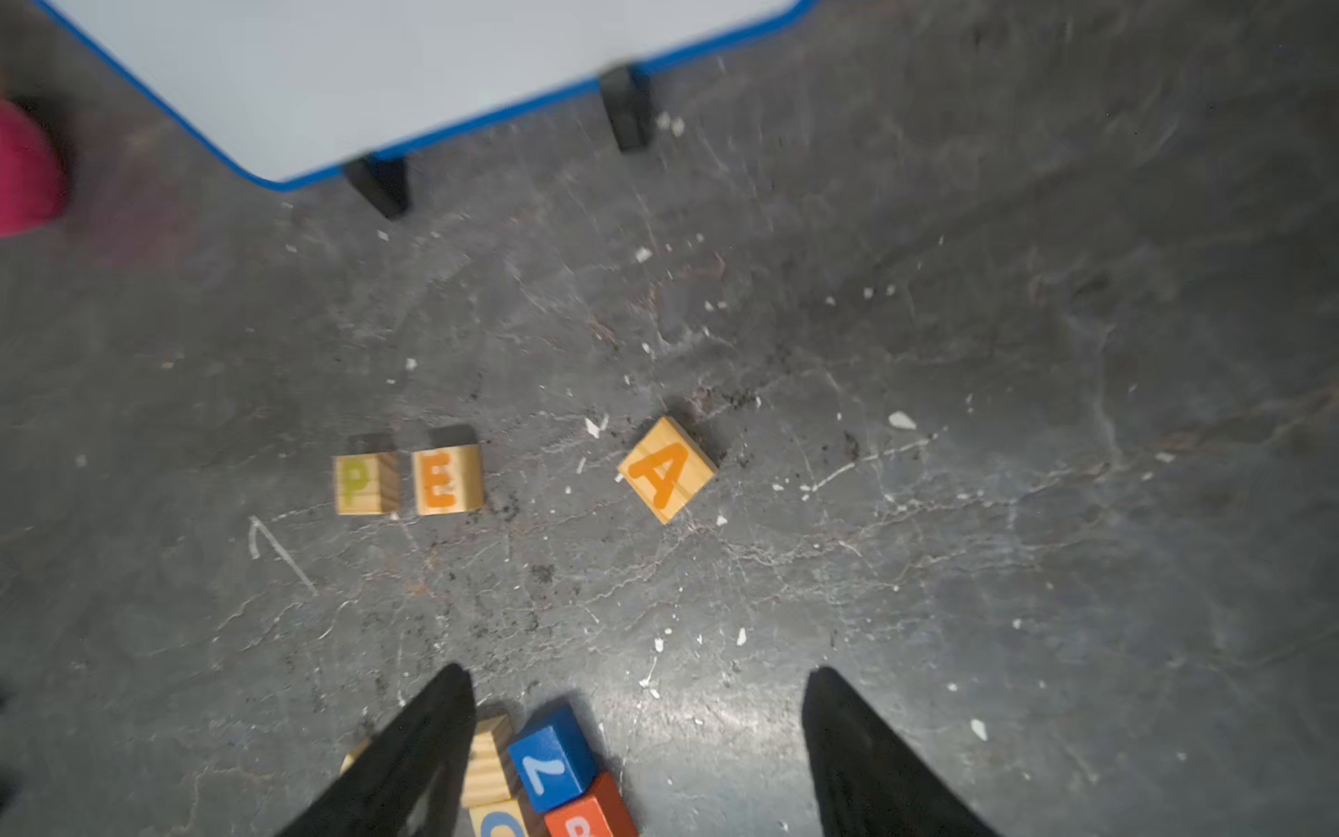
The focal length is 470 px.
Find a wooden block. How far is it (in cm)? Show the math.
Pixel: (667, 469)
Endpoints: (638, 442), (693, 496)
Size in pixels = sqrt((693 - 638)**2 + (496 - 442)**2) = 77 px
True size ~ 3.0 cm
Depth = focal length * true size / size in pixels = 470 * 3.0 / 77 = 18.3 cm
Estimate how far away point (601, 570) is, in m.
0.215
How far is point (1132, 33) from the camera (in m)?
0.152
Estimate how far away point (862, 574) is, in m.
0.179
